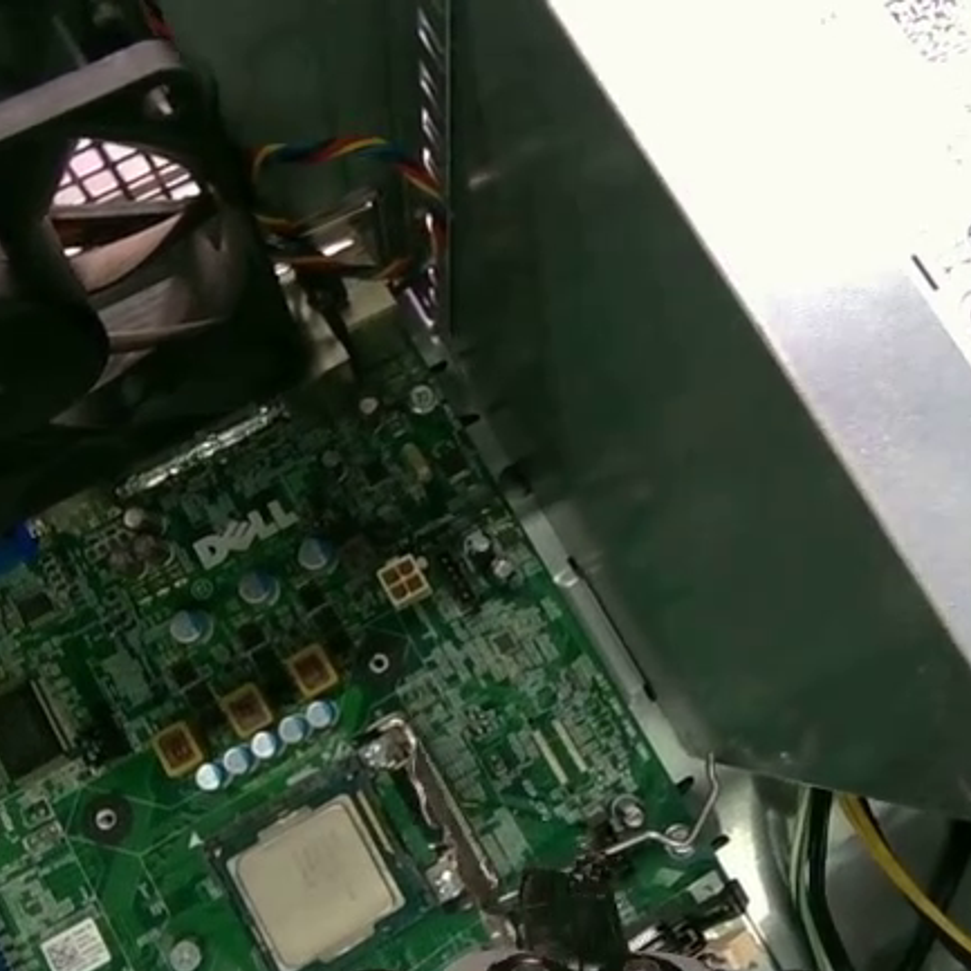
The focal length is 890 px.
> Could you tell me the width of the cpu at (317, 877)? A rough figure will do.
~3 cm.
